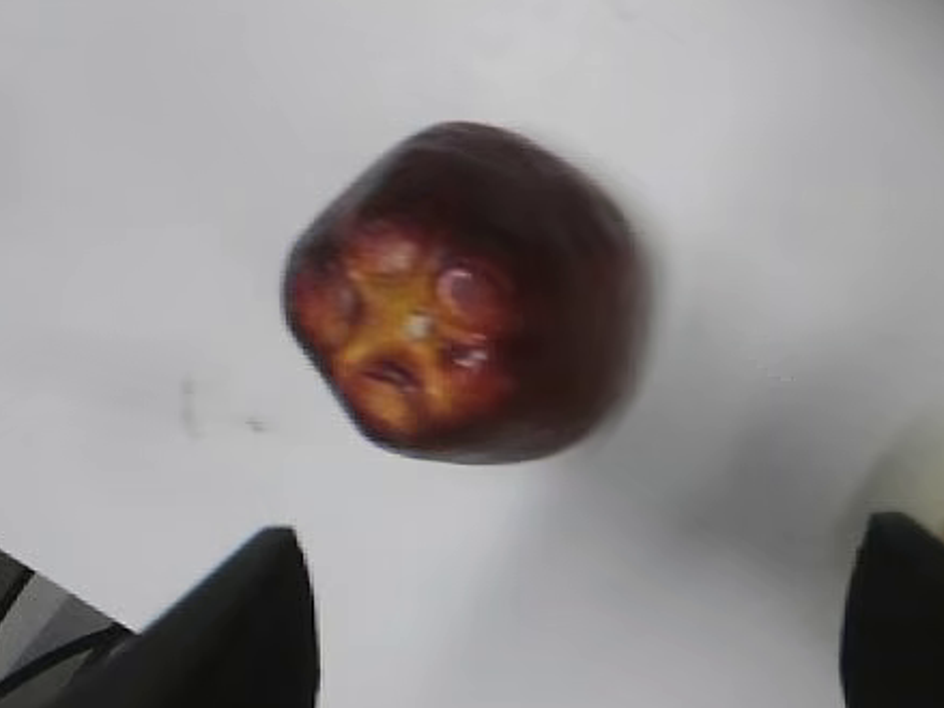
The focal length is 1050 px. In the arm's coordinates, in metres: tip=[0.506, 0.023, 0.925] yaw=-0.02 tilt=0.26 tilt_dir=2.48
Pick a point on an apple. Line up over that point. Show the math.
Apple: at (465, 293)
Where the gripper would land: (692, 342)
Offset right in the picture ≈ -0.034 m
Offset up in the picture ≈ 0.022 m
Picture right, in the arm's axes = (cos(yaw), sin(yaw)) = (cos(-0.02), sin(-0.02)) = (1.000, -0.020)
Picture up, in the arm's axes = (-sin(yaw), cos(yaw)) = (0.020, 1.000)
Move = offset right × picture right + offset up × picture up = -0.034 × (1.000, -0.020) + 0.022 × (0.020, 1.000) = (-0.034, 0.023) m
New position = tip + move = (0.506, 0.023) + (-0.034, 0.023) = (0.472, 0.046) m
Length of the move = √((-0.034)² + 0.023²) = 0.041 m
Lined up before the move (within 0.02 m)? 0.041 ≥ 0.02, so no
